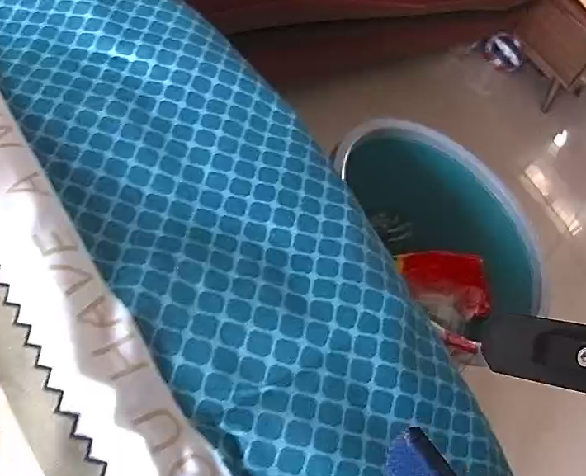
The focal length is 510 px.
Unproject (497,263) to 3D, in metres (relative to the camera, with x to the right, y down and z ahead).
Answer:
(0.212, 0.021, 0.495)

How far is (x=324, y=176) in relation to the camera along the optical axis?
0.275 meters

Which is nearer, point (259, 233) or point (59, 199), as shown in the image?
point (59, 199)

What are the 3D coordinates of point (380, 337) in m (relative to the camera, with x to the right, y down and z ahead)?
(0.041, 0.045, 0.229)

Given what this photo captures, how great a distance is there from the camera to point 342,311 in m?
0.230

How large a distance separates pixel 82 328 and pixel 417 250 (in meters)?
0.425

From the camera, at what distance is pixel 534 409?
955 millimetres

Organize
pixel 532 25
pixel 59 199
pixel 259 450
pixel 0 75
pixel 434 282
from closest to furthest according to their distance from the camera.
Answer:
pixel 259 450, pixel 59 199, pixel 0 75, pixel 434 282, pixel 532 25

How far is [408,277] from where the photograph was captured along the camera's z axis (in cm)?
51.0

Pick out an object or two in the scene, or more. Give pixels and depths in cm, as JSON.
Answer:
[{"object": "teal-bordered tablecloth", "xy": [183, 220], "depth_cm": 23.1}]

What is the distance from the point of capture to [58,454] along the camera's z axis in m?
0.150

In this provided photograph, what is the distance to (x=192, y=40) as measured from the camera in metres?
0.284

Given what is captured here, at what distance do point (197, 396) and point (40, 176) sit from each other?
0.388 ft

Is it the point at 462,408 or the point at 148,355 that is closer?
the point at 148,355

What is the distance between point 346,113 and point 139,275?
106.0cm

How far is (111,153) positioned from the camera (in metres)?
0.233

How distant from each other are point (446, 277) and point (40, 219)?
1.344ft

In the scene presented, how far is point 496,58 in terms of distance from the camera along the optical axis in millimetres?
1794
